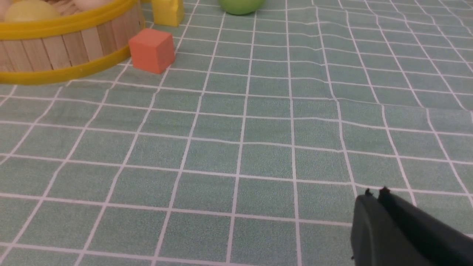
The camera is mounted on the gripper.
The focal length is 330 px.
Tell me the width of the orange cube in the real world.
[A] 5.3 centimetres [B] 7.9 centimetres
[A]
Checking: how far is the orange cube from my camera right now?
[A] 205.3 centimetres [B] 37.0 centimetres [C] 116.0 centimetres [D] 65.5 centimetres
[B]
